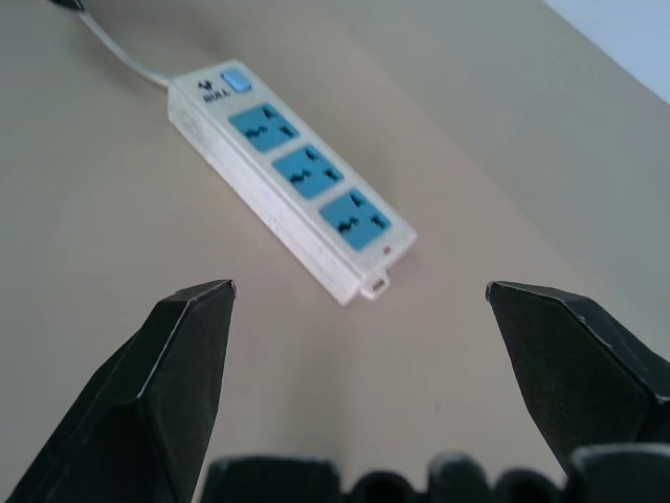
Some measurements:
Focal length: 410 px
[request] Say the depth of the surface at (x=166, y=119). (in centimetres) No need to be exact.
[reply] I'd estimate 28cm.
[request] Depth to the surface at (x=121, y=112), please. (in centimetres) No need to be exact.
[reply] It's roughly 27cm from the lens.
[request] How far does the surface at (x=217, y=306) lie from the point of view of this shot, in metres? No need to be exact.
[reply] I'd estimate 0.09m.
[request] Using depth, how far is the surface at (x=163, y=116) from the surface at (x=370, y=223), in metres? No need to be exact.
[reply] Around 0.16m.
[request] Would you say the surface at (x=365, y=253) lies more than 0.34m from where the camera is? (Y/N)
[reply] N
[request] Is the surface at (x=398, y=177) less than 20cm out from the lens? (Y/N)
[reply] N
